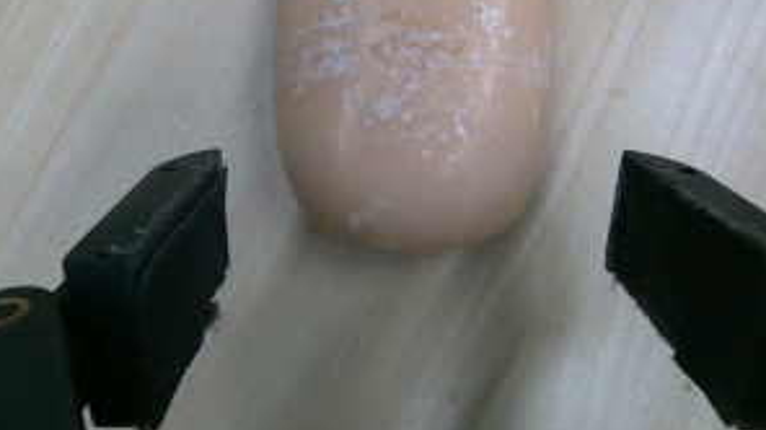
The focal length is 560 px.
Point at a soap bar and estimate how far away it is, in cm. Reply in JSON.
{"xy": [412, 32], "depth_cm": 10.8}
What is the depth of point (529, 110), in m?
0.108
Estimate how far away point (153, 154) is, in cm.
13.4
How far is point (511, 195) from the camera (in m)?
0.109
